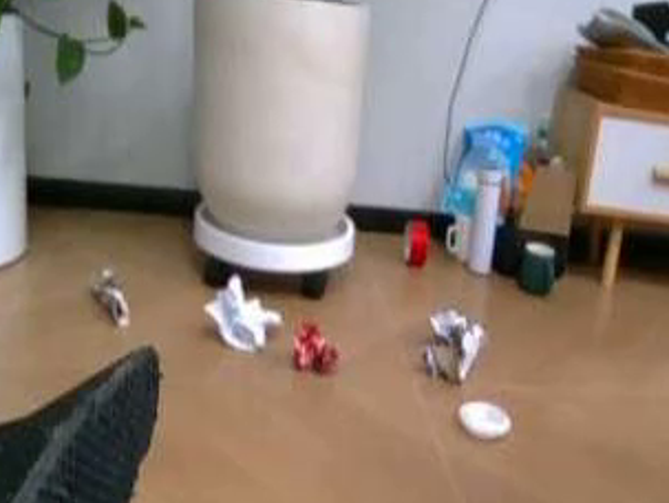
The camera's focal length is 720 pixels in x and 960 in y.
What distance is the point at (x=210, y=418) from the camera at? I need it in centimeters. Around 118.8 cm
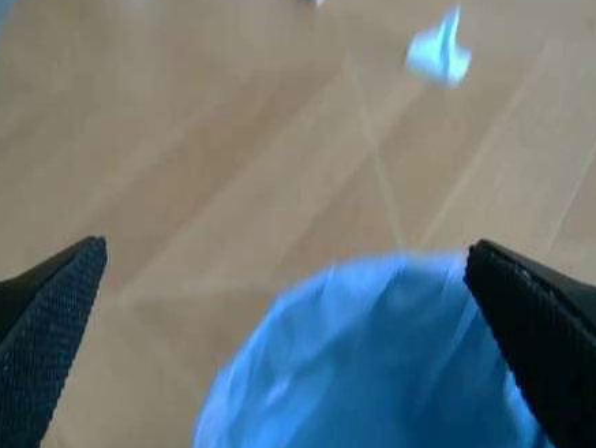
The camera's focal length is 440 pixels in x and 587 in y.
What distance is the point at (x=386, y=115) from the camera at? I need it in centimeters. Around 78.1 cm
